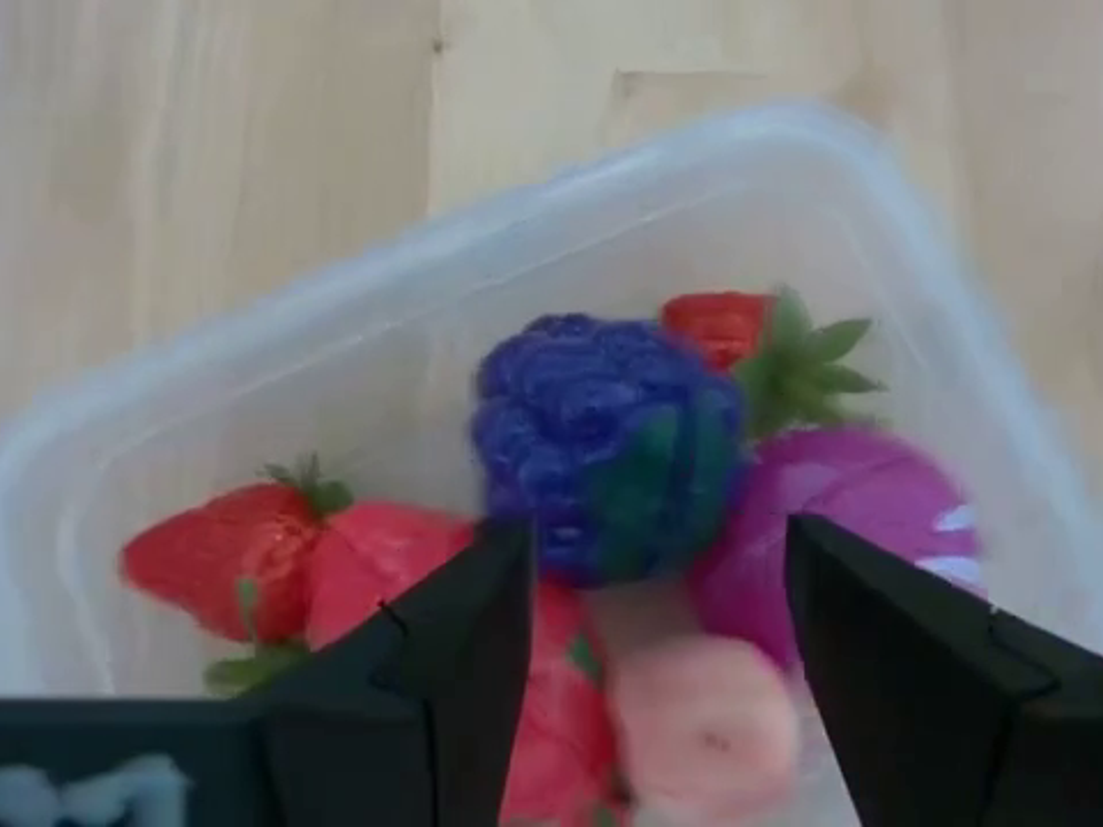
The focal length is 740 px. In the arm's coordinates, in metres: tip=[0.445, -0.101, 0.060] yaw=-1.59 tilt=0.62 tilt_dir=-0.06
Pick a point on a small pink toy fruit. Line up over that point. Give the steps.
Small pink toy fruit: at (704, 713)
Where the gripper would land: (646, 552)
Gap right in the image: about 0.009 m
Gap up in the image: about -0.026 m
Image right, in the arm's axes = (cos(yaw), sin(yaw)) = (cos(-1.59), sin(-1.59)) = (-0.019, -1.000)
Image up, in the arm's axes = (-sin(yaw), cos(yaw)) = (1.000, -0.019)
Move = gap right * image right + gap up * image up = 0.009 * (-0.019, -1.000) + (-0.026) * (1.000, -0.019) = (-0.026, -0.009) m
New position = tip + move = (0.445, -0.101) + (-0.026, -0.009) = (0.419, -0.110) m
Length of the move = sqrt((-0.026)^2 + (-0.009)^2) = 0.028 m
Lined up before moving (within 0.02 m)? 0.028 >= 0.02, so no
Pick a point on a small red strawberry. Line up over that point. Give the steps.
Small red strawberry: at (228, 550)
Where the gripper would land: (646, 552)
Gap right in the image: about -0.077 m
Gap up in the image: about 0.002 m
Image right, in the arm's axes = (cos(yaw), sin(yaw)) = (cos(-1.59), sin(-1.59)) = (-0.019, -1.000)
Image up, in the arm's axes = (-sin(yaw), cos(yaw)) = (1.000, -0.019)
Move = gap right * image right + gap up * image up = -0.077 * (-0.019, -1.000) + 0.002 * (1.000, -0.019) = (0.003, 0.077) m
New position = tip + move = (0.445, -0.101) + (0.003, 0.077) = (0.448, -0.024) m
Length of the move = sqrt(0.003^2 + 0.077^2) = 0.077 m
Lined up before moving (within 0.02 m)? 0.077 >= 0.02, so no
